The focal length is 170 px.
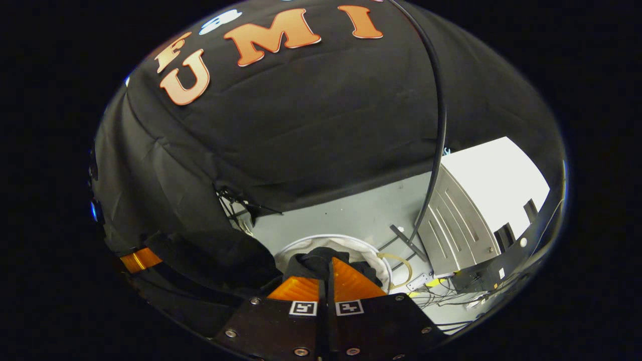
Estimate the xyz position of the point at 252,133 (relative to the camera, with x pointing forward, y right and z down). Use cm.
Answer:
(70.3, -34.9, -28.8)

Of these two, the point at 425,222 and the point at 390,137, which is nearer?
the point at 425,222

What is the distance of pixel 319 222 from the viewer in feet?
3.751

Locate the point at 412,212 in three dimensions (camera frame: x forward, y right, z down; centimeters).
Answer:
(97.2, 62.0, 22.2)

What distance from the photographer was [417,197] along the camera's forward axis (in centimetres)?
101.2

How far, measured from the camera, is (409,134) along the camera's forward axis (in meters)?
0.814

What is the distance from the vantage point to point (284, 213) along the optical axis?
126.6cm

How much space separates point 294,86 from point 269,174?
1.863ft

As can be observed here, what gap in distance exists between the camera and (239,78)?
0.487 m

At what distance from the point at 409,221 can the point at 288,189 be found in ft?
2.794

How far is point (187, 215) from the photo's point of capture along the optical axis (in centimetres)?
76.3

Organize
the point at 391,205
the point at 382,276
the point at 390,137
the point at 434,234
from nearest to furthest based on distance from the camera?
1. the point at 382,276
2. the point at 434,234
3. the point at 390,137
4. the point at 391,205

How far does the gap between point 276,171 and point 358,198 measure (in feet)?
2.054

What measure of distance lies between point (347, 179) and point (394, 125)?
479 millimetres

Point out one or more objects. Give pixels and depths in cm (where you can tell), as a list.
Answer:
- white-rimmed laundry hamper (371, 250): 44.6 cm
- grey floor (351, 210): 112.0 cm
- garment (316, 260)

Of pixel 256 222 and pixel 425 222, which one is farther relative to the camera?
pixel 256 222

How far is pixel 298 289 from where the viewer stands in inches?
3.33

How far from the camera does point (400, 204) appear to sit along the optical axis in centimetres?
102.8
